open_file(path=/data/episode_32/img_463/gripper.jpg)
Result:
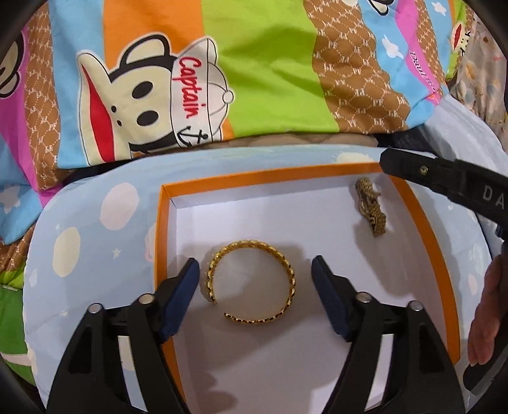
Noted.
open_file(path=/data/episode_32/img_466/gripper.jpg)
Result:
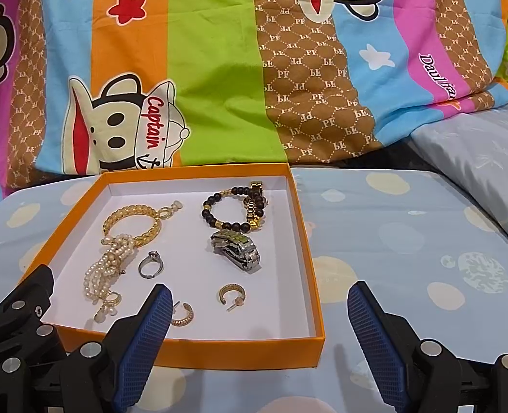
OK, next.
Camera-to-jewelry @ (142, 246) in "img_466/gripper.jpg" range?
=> 251 mm
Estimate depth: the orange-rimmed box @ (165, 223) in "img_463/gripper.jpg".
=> 125 mm
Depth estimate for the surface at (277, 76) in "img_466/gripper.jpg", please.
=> 432 mm
